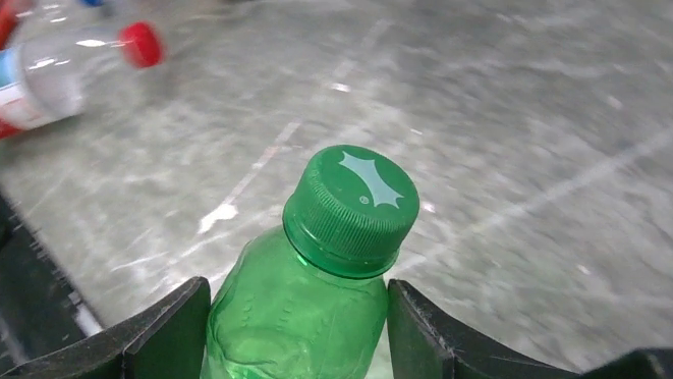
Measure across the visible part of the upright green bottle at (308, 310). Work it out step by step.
Real size ≈ 5.0 cm
Opposite edges: (225, 281), (380, 336)
Size in pixels = √((380 − 225)² + (336 − 281)²) = 164 px
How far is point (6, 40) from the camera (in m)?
0.43
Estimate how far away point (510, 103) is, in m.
0.29
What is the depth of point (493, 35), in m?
0.30
